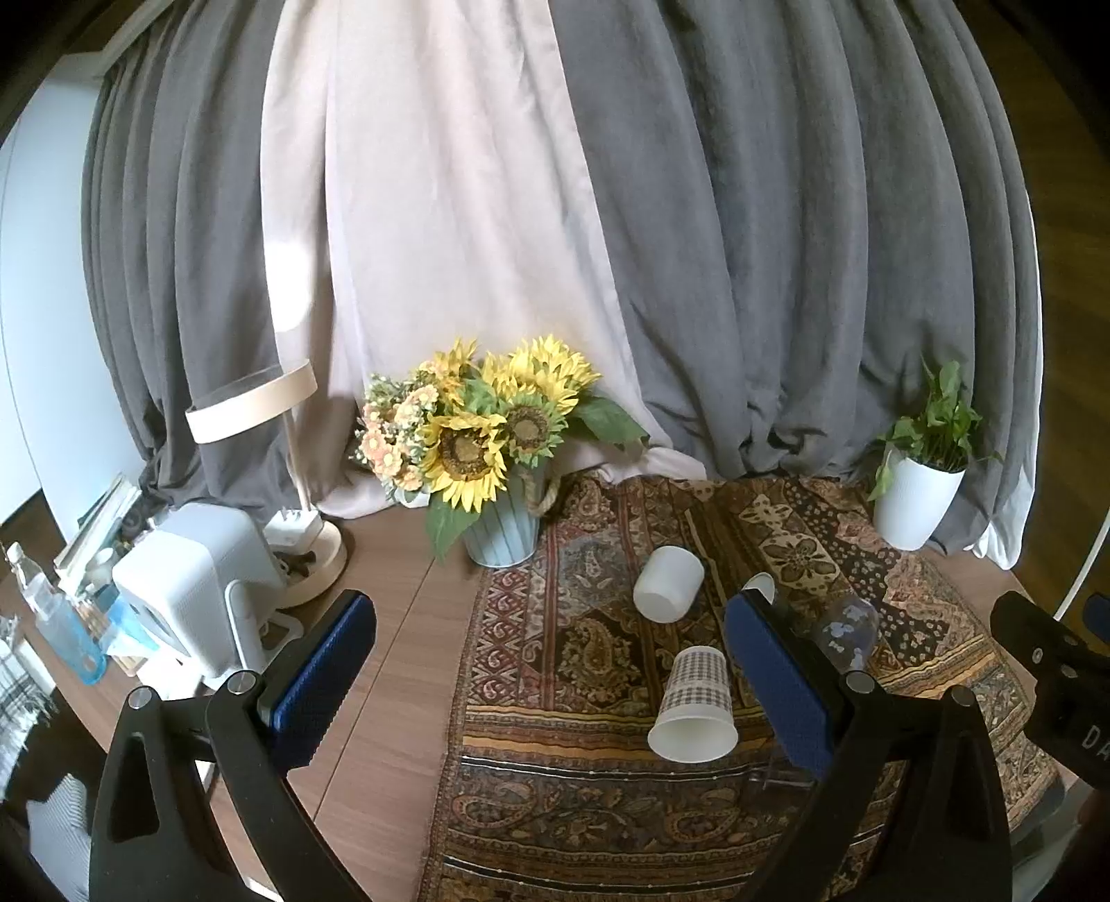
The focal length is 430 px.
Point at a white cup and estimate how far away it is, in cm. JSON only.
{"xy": [668, 583], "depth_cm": 42.0}
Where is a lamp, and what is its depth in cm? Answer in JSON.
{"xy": [248, 402], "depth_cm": 35.9}
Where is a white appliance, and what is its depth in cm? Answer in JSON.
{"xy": [202, 581], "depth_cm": 28.4}
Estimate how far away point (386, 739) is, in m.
0.322
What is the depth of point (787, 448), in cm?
59.0
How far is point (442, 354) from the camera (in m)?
0.435
